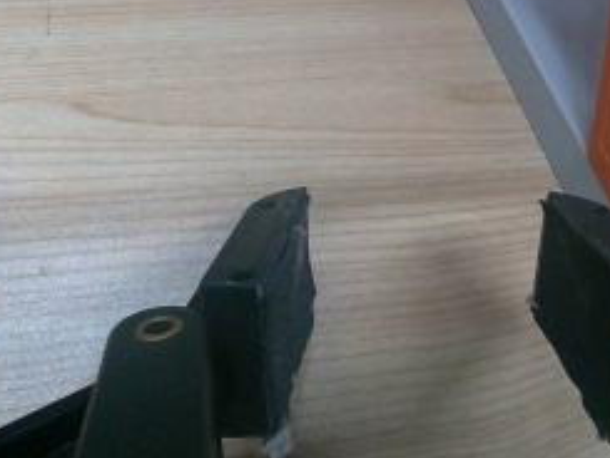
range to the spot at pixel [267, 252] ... 7.7 cm.
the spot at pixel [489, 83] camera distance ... 14.3 cm.
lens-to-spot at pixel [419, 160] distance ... 12.8 cm.
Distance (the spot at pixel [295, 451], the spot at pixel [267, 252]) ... 3.9 cm.
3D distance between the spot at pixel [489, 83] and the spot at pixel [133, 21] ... 9.5 cm.
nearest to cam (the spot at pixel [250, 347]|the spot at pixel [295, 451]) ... The spot at pixel [250, 347].
